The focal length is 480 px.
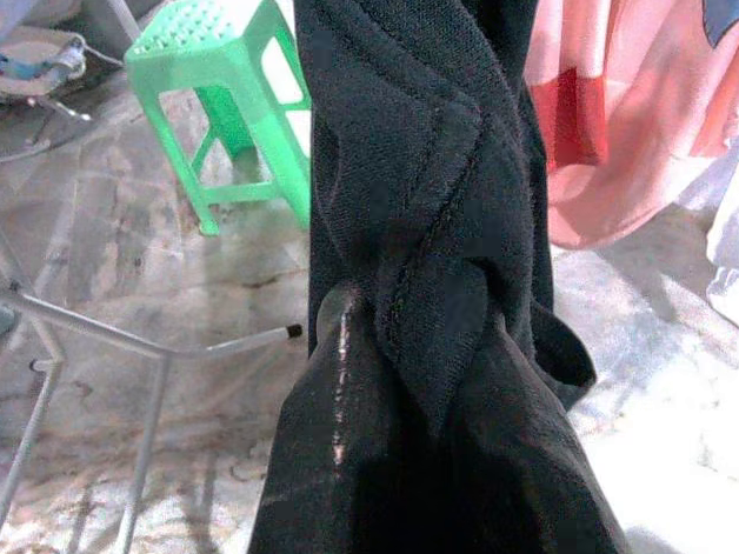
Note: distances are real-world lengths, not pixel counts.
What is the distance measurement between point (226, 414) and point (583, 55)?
791mm

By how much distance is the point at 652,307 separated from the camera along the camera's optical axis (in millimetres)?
836

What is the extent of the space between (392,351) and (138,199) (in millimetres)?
1444

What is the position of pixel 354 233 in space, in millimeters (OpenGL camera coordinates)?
(-2, 7, -73)

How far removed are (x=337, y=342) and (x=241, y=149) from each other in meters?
1.358

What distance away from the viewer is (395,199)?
0.224 ft

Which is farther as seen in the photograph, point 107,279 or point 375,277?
point 107,279

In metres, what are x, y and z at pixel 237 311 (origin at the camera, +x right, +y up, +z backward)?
(-0.282, -0.073, -1.013)

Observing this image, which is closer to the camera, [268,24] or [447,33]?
[447,33]

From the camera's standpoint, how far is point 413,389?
63mm

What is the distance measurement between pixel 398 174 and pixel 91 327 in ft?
2.631

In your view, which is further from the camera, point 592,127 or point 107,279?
point 107,279

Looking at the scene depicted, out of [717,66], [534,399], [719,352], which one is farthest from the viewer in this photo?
[719,352]

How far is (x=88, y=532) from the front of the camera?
814 millimetres

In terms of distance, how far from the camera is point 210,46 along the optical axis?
823 millimetres

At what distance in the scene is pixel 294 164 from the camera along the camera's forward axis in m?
0.990

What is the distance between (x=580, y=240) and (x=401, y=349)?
2.348 ft

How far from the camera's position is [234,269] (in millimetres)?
1087

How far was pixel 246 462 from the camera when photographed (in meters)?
0.823

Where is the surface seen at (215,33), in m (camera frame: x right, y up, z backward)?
(-0.277, 0.439, -0.853)

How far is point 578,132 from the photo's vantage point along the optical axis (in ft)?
1.765

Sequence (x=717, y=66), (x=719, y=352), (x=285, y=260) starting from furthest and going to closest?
(x=285, y=260), (x=719, y=352), (x=717, y=66)

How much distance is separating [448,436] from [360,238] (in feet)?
0.102
